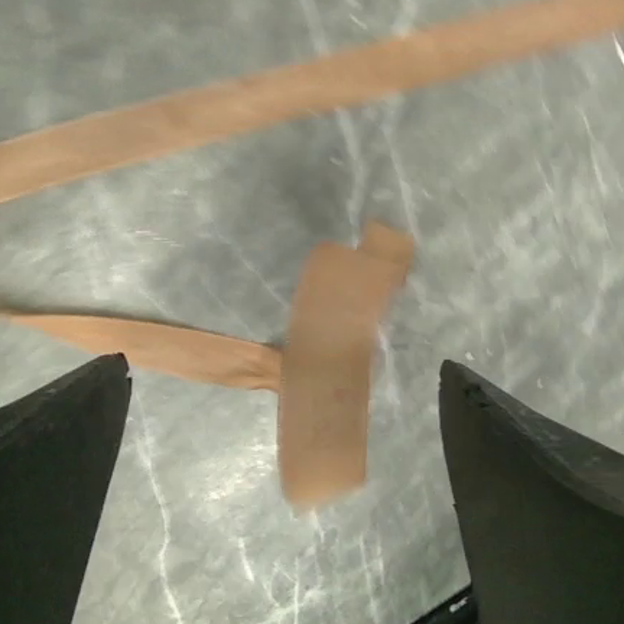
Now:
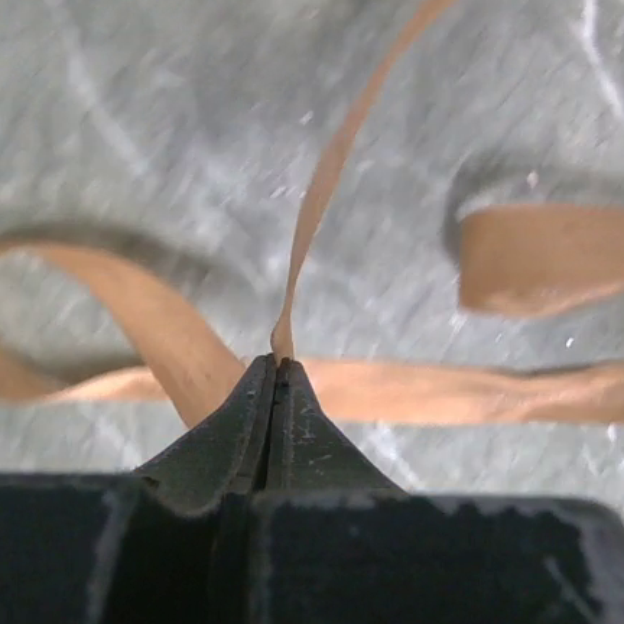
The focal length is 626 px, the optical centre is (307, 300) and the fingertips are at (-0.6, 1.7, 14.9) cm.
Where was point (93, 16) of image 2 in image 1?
[64, 76]
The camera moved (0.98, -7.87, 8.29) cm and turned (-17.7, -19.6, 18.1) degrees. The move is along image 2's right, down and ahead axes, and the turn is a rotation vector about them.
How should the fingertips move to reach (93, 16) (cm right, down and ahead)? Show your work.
Match in image 1: (64, 76)
Lens distortion: small
Without the rotation = (64, 76) rotated by (17.7, 19.6, -18.1) degrees = (179, -76)
Parallax in y = -76 - 16 = -92 px
Pixels from centre = -76 - 300 = -376 px
Depth = (focal length * move down - pixels from centre * move ahead) / parallax = (626 * (-7.87) - (-376) * 8.29) / (-92) = (-4926.62 - (-3117.04)) / (-92) = -1809.58 / (-92) = 19.7 cm
Right of the camera = (x - centre x) * depth / focal length = (93 - 307) * 19.7 / 626 = -6.7 cm
Down from the camera = (y - centre y) * depth / focal length = (16 - 300) * 19.7 / 626 = -8.9 cm
From the fingertips = (right, down, depth) - fingertips = (-6.7, -8.9, 19.7) - (-0.6, 1.7, 14.9) = (-6.1, -10.6, 4.8) cm
Between the fingers? no
